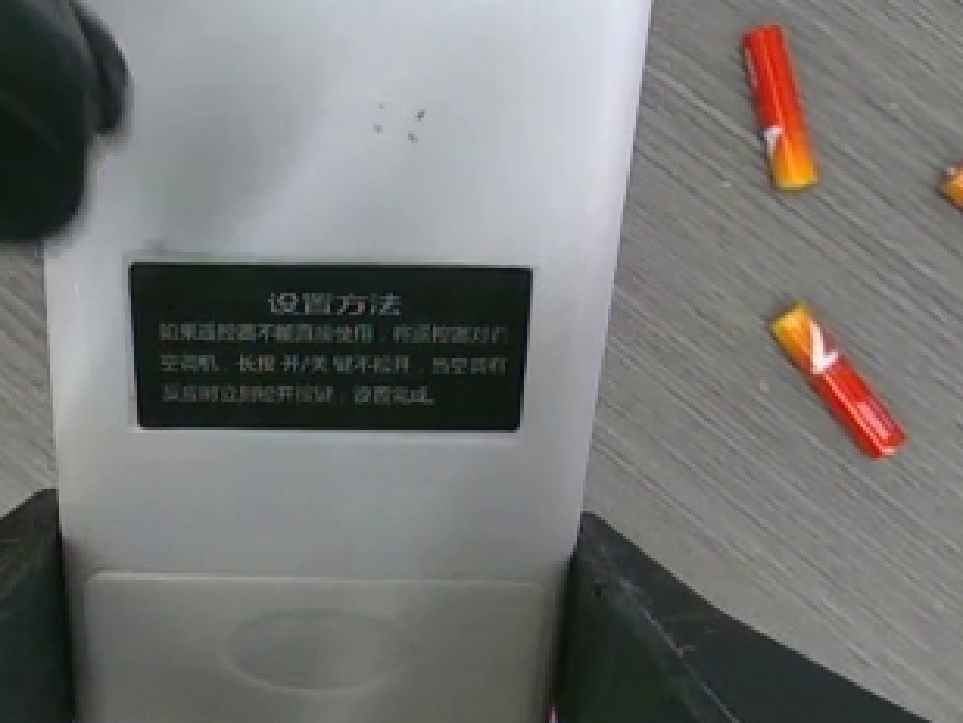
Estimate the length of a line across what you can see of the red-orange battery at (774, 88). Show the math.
Actual size ≈ 4.2 cm
Edge pixels: (761, 29), (797, 187)
Apparent size = √((797 − 761)² + (187 − 29)²) = 162 px
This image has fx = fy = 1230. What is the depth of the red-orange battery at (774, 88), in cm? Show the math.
Distance = focal length × actual size / apparent size = 1230 × 4.2 / 162 = 31.9 cm
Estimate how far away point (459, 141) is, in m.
0.10
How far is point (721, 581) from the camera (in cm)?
30.6
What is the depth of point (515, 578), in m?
0.12
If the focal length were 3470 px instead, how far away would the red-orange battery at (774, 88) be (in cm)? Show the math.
Distance = focal length × actual size / apparent size = 3470 × 4.2 / 162 = 90.0 cm
